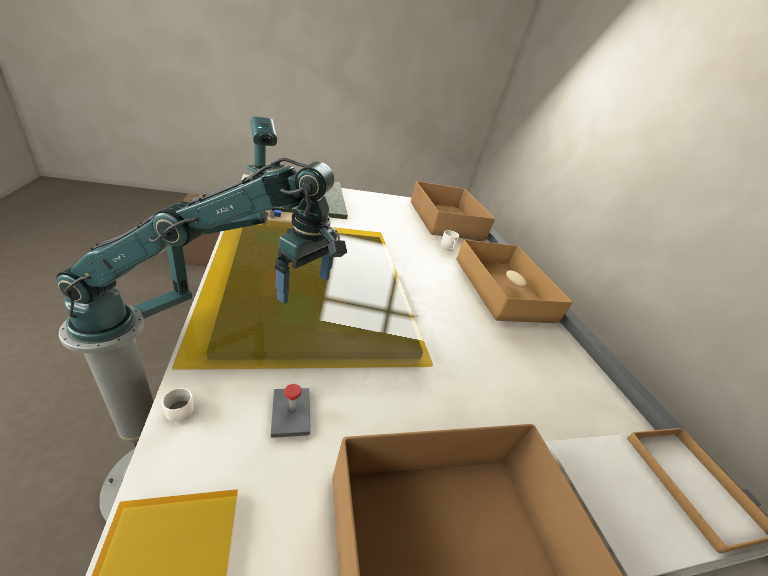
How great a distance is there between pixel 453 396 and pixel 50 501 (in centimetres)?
160.1

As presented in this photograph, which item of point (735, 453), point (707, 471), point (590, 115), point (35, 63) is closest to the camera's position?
point (707, 471)

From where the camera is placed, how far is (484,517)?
0.819 meters

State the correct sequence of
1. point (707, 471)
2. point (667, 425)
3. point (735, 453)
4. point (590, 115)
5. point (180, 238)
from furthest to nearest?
point (590, 115)
point (735, 453)
point (667, 425)
point (707, 471)
point (180, 238)

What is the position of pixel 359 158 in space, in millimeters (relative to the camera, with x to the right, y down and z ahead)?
(-271, -1431, 3707)

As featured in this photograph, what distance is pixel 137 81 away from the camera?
294.3 centimetres

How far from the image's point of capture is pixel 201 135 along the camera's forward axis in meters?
3.284

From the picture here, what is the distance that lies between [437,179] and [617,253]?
7.438ft

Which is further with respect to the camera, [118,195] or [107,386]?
[118,195]

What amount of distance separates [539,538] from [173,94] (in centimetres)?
397.6

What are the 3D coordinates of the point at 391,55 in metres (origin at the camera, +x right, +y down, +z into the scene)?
(0.071, -2.209, 3.188)

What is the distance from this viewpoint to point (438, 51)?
10.636 ft

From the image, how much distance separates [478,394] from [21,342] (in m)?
2.365

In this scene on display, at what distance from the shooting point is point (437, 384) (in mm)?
1137

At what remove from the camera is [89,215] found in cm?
287.5

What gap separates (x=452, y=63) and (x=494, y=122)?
794mm

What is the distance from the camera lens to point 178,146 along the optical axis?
3303 mm

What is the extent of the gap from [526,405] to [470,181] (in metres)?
3.490

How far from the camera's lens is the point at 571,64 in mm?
2738

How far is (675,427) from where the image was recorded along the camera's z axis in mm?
1143

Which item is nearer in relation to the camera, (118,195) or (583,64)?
(583,64)

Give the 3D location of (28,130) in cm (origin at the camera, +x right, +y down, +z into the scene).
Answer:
(-318.1, -140.9, 300.3)

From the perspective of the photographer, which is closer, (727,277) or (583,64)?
(727,277)
